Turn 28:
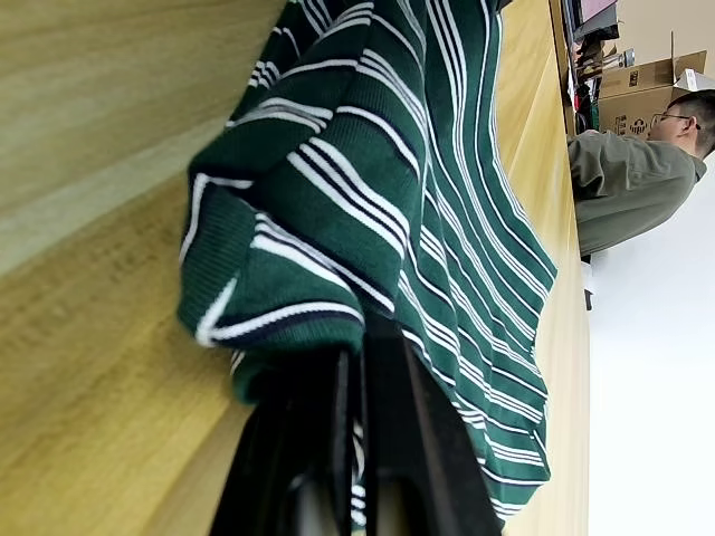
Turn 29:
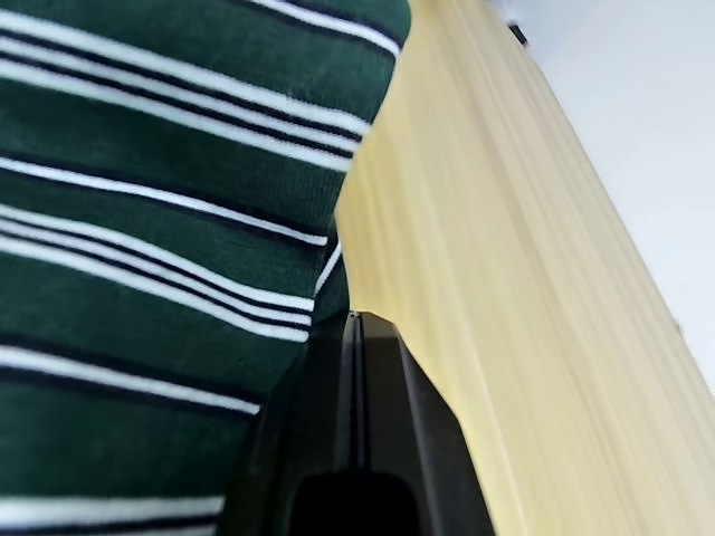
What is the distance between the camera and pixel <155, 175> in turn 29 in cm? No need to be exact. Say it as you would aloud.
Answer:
eight centimetres
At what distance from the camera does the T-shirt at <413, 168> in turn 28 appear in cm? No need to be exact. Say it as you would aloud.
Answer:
eleven centimetres
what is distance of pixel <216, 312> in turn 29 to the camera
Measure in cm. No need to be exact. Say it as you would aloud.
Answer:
eight centimetres
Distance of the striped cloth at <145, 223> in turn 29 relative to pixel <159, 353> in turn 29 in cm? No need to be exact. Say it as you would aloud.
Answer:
three centimetres
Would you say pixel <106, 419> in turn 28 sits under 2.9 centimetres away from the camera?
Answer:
no
